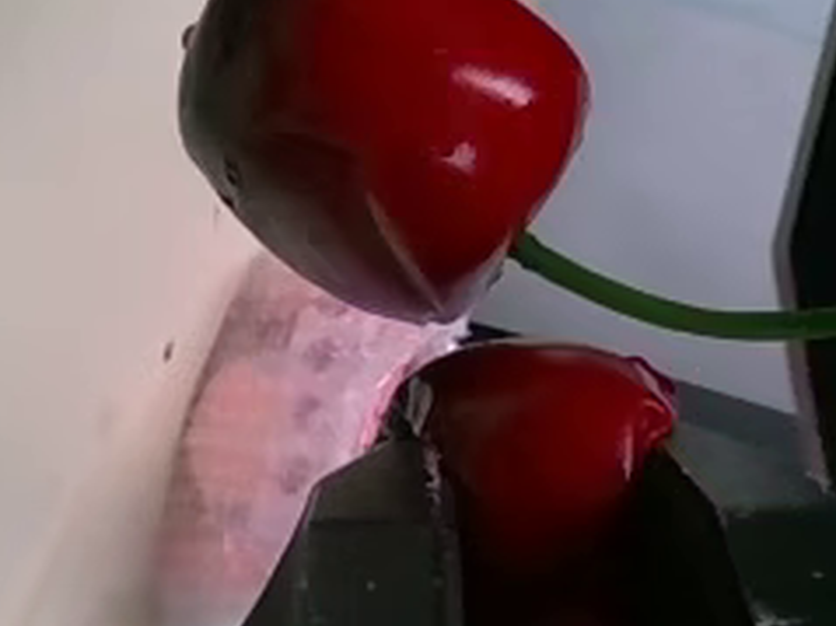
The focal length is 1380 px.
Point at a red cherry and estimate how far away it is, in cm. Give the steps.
Position in the image: (376, 110)
Edges: (209, 4), (530, 217)
Span in pixels = sqrt((530 - 209)**2 + (217 - 4)**2) = 385 px
Physical span ~ 2.7 cm
Depth = focal length * physical span / span in pixels = 1380 * 2.7 / 385 = 9.7 cm
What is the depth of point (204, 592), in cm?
43.0
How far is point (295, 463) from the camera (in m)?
0.42
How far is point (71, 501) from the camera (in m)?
0.40
